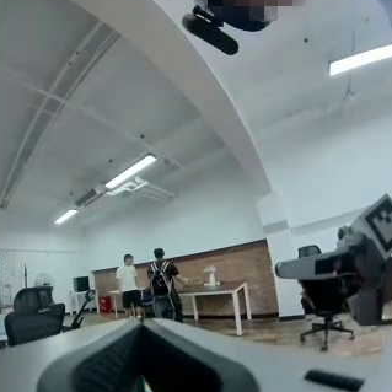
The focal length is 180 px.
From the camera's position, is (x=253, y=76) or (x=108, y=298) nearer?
(x=253, y=76)

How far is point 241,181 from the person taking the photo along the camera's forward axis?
3.66 m

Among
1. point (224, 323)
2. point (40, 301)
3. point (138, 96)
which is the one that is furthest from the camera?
point (224, 323)

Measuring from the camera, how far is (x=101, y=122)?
225.3 centimetres

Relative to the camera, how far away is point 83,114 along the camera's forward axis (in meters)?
2.21

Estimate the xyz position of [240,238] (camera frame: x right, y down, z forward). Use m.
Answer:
(0.838, 0.775, 3.469)

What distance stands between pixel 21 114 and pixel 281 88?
3.78 m

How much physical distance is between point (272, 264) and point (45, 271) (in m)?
5.46

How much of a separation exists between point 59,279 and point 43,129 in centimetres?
418.3

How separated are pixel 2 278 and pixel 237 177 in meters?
6.02

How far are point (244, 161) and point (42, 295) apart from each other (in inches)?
88.50

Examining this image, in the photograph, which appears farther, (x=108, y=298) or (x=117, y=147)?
(x=108, y=298)

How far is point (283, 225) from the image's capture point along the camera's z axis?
3.08m

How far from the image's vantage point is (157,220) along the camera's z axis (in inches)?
165.97

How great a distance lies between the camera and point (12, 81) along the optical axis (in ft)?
4.12

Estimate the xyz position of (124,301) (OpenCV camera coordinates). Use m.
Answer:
(-1.439, 2.261, 3.340)

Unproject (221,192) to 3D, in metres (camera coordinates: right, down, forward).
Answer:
(0.507, -0.076, 3.773)

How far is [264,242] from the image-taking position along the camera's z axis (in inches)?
130.44

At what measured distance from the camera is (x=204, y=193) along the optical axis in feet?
12.81

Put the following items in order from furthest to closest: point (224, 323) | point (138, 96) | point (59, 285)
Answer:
1. point (59, 285)
2. point (224, 323)
3. point (138, 96)

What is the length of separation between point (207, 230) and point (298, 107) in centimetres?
278.2

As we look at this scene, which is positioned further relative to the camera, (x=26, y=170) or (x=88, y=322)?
(x=88, y=322)

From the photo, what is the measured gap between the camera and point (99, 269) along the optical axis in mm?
4649
